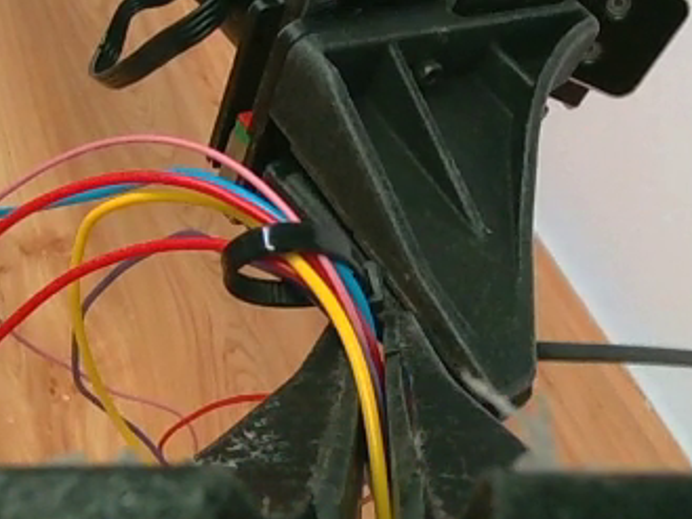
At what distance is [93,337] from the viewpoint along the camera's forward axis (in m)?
0.43

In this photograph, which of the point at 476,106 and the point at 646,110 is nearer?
the point at 476,106

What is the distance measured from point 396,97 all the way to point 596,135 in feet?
1.87

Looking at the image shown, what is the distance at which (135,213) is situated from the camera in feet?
1.66

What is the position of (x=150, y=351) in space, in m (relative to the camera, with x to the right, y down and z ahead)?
(-0.103, 0.049, 0.442)

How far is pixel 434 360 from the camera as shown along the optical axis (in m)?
0.12

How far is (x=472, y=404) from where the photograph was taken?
0.10 m

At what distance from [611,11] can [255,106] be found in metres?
0.13

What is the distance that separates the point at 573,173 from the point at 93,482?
2.378 ft

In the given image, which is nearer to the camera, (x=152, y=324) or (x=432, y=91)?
(x=432, y=91)

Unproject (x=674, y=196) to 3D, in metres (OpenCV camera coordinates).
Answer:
(0.264, -0.051, 0.644)

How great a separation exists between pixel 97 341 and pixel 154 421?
53 millimetres

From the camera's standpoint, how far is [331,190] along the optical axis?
17.2 cm

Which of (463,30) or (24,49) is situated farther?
(24,49)

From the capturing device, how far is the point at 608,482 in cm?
3.4

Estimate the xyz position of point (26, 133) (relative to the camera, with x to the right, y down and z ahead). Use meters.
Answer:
(-0.197, -0.078, 0.508)

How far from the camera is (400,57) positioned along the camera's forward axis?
0.579 ft

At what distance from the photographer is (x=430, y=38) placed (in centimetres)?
18.2

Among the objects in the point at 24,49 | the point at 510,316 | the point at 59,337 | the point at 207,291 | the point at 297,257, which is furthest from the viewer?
the point at 24,49

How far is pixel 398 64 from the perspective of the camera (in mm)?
176

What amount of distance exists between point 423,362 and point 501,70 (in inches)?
4.14

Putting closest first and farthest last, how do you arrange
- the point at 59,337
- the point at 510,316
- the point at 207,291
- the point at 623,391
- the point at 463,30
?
the point at 510,316 < the point at 463,30 < the point at 59,337 < the point at 207,291 < the point at 623,391

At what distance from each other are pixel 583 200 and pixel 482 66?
54.4 centimetres
